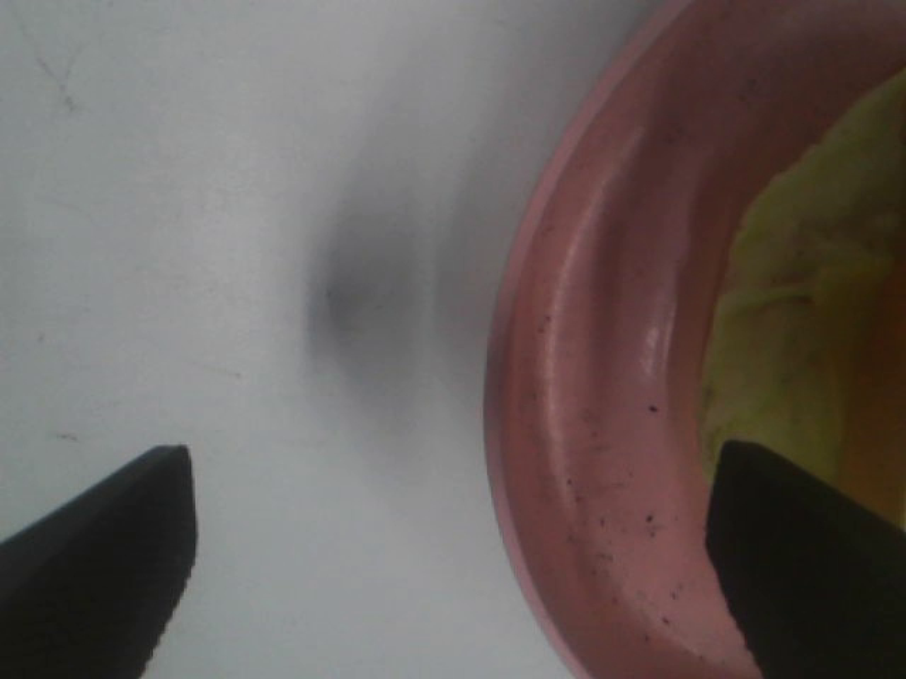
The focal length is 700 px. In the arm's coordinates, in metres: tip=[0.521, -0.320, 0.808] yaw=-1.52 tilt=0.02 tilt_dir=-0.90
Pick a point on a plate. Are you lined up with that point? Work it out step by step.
Plate: pixel (595, 423)
Where the gripper would land: (445, 366)
Error right in the image ≈ 0.034 m
Error up in the image ≈ -0.008 m
Image right, in the arm's axes = (cos(yaw), sin(yaw)) = (cos(-1.52), sin(-1.52)) = (0.051, -0.999)
Image up, in the arm's axes = (-sin(yaw), cos(yaw)) = (0.999, 0.051)
Move = error right * image right + error up * image up = 0.034 * (0.051, -0.999) + (-0.008) * (0.999, 0.051) = (-0.006, -0.034) m
Goal = tip + move = (0.521, -0.320) + (-0.006, -0.034) = (0.515, -0.354) m
Length of the move = sqrt((-0.006)^2 + (-0.034)^2) = 0.035 m
Lined up (within 0.02 m)? 0.035 >= 0.02, so no
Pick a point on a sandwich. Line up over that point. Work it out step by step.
Sandwich: pixel (807, 283)
Where the gripper would land: (445, 366)
Error right in the image ≈ 0.072 m
Error up in the image ≈ 0.027 m
Image right, in the arm's axes = (cos(yaw), sin(yaw)) = (cos(-1.52), sin(-1.52)) = (0.051, -0.999)
Image up, in the arm's axes = (-sin(yaw), cos(yaw)) = (0.999, 0.051)
Move = error right * image right + error up * image up = 0.072 * (0.051, -0.999) + 0.027 * (0.999, 0.051) = (0.031, -0.071) m
Goal = tip + move = (0.521, -0.320) + (0.031, -0.071) = (0.552, -0.391) m
Length of the move = sqrt(0.031^2 + (-0.071)^2) = 0.077 m
Lined up to begin with (within 0.02 m)? 0.077 >= 0.02, so no
